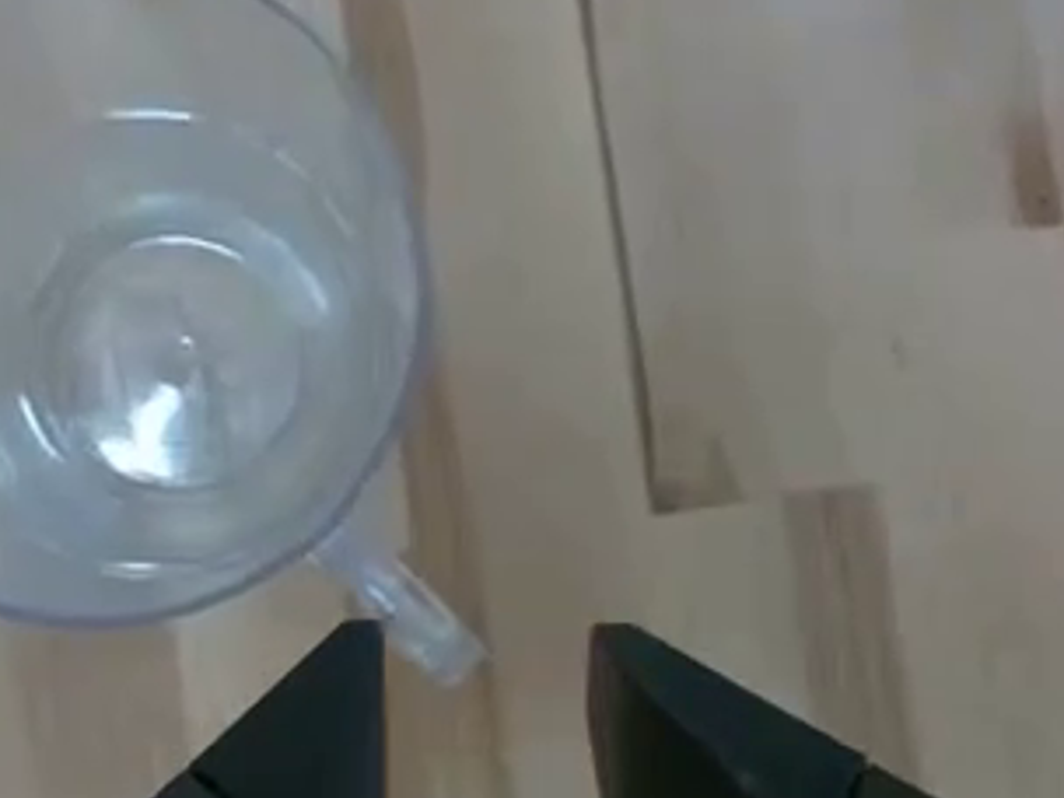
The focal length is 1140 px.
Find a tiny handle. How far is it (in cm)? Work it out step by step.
Location: (432, 638)
Endpoints: (329, 535), (467, 674)
Span in pixels = √((467 - 329)² + (674 - 535)²) = 196 px
True span ≈ 3.5 cm
Distance = focal length × true span / span in pixels = 1140 × 3.5 / 196 = 20.4 cm
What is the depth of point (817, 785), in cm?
7.3
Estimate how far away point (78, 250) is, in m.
0.20
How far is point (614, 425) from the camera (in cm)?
20.8
